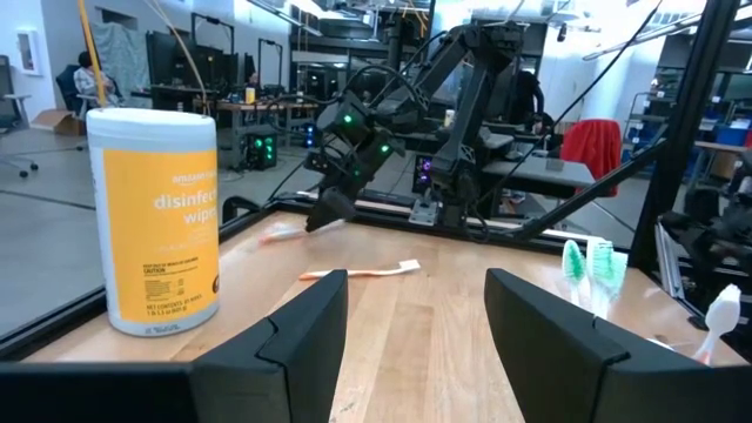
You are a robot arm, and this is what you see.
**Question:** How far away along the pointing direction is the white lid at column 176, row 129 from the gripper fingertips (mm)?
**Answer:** About 238 millimeters.

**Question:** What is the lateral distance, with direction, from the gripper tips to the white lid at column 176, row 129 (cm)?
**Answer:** 18.8 centimeters to the left.

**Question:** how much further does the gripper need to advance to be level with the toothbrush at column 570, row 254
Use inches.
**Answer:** About 6.3 inches.

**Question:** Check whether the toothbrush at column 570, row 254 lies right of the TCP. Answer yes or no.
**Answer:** Yes.

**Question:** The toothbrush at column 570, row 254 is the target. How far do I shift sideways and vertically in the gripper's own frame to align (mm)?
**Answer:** 132 millimeters to the right; 68 millimeters down.

